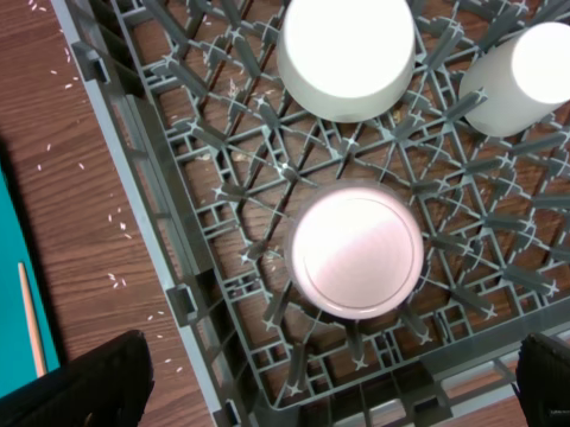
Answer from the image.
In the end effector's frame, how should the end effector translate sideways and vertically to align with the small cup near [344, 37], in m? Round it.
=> The sideways and vertical offset from the gripper's axis to the small cup near [344, 37] is 0.01 meters to the right and 0.07 meters up.
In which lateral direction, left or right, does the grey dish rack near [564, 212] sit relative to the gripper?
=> Easy: right.
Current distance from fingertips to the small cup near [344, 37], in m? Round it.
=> The gap is 0.25 meters.
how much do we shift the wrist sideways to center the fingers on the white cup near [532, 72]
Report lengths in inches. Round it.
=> Around 5 inches to the right.
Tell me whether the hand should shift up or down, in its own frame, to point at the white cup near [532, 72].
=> For pointing at the white cup near [532, 72], the required vertical shift in the end effector's frame is up.
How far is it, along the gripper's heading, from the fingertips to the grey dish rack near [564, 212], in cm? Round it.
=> 27 centimeters along the approach axis.
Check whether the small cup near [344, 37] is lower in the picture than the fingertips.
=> No.
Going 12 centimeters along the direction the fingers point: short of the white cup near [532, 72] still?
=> Yes
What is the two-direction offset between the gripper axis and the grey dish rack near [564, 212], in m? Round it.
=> You'd move 0.22 meters to the right and 0.08 meters down.
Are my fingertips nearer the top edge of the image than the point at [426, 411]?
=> Yes.
